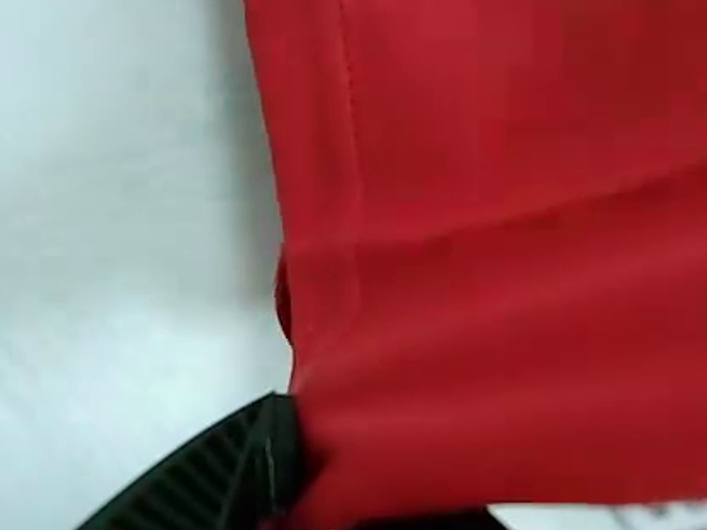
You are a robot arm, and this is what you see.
- How far away does the point at <79, 173> sit from the point where this was shot (centimetres)? Use a full sentence.
- The distance between the lens and the point at <79, 173> is 17.5 cm.
- How far away does the point at <177, 349> sit from the point where this was shot (centimetres)? Use a full sentence.
- The distance between the lens and the point at <177, 349> is 19.4 cm.
- How far away does the point at <62, 69> sit from the point where this was shot (centimetres)? Use a full sentence.
- The distance between the lens and the point at <62, 69> is 16.6 cm.
